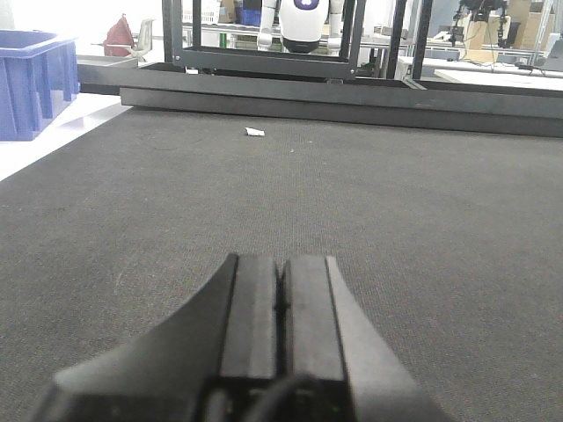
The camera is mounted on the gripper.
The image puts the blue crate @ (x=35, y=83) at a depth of 80 cm.
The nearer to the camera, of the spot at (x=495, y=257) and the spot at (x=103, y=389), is the spot at (x=103, y=389).
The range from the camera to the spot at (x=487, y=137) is 89 cm.
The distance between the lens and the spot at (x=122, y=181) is 56 cm.
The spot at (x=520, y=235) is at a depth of 48 cm.
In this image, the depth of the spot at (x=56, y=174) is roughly 57 cm.
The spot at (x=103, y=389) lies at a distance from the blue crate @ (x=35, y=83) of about 87 cm.
